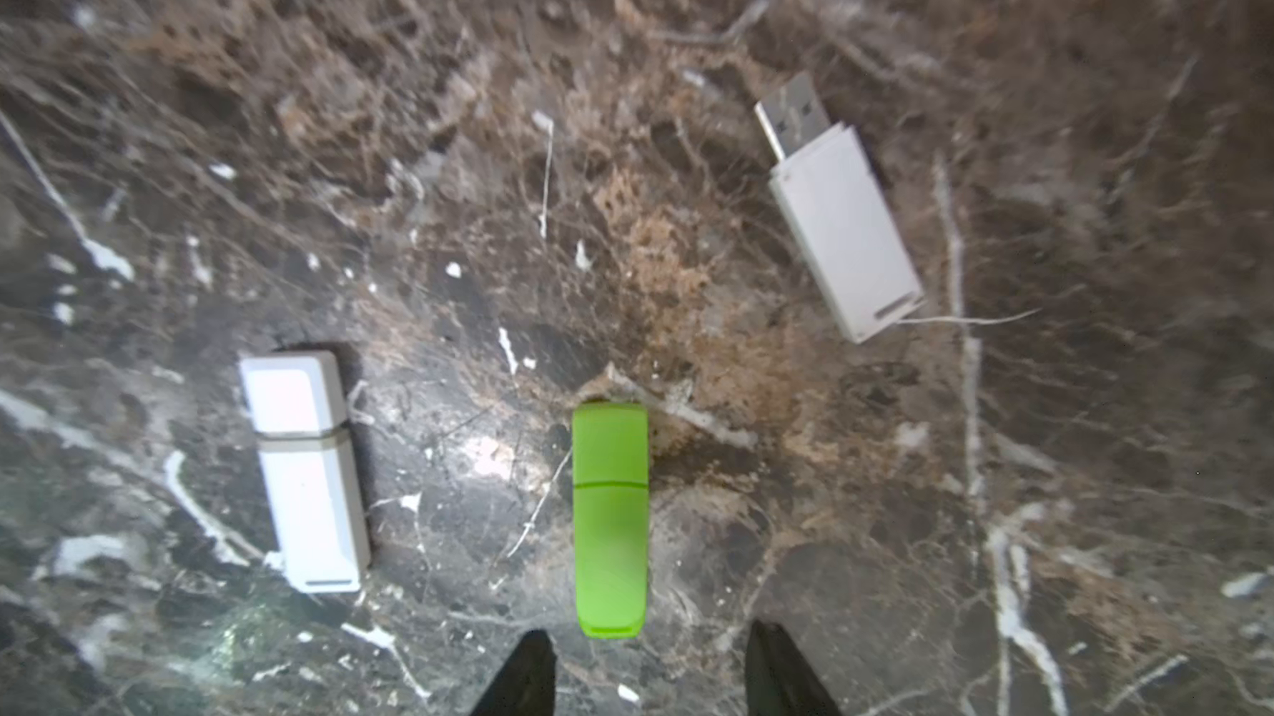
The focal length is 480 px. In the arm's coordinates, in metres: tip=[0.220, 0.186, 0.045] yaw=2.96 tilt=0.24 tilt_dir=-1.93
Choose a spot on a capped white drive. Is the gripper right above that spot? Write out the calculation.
Capped white drive: at (307, 471)
Spot straight below the gripper: (650, 568)
Gap right in the image ≈ -0.081 m
Gap up in the image ≈ 0.025 m
Image right, in the arm's axes = (cos(yaw), sin(yaw)) = (cos(2.96), sin(2.96)) = (-0.984, 0.181)
Image up, in the arm's axes = (-sin(yaw), cos(yaw)) = (-0.181, -0.984)
Move = gap right × image right + gap up × image up = -0.081 × (-0.984, 0.181) + 0.025 × (-0.181, -0.984) = (0.075, -0.039) m
Target = tip + move = (0.220, 0.186) + (0.075, -0.039) = (0.295, 0.147) m
Length of the move = √(0.075² + (-0.039)²) = 0.085 m
Lined up (within 0.02 m)? 0.085 ≥ 0.02, so no
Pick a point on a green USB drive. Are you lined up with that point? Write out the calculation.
Green USB drive: at (610, 516)
Spot straight below the gripper: (650, 568)
Gap right in the image ≈ -0.011 m
Gap up in the image ≈ 0.013 m
Image right, in the arm's axes = (cos(yaw), sin(yaw)) = (cos(2.96), sin(2.96)) = (-0.984, 0.181)
Image up, in the arm's axes = (-sin(yaw), cos(yaw)) = (-0.181, -0.984)
Move = gap right × image right + gap up × image up = -0.011 × (-0.984, 0.181) + 0.013 × (-0.181, -0.984) = (0.008, -0.015) m
Target = tip + move = (0.220, 0.186) + (0.008, -0.015) = (0.228, 0.171) m
Length of the move = √(0.008² + (-0.015)²) = 0.017 m
Lined up (within 0.02 m)? 0.017 < 0.02, so yes
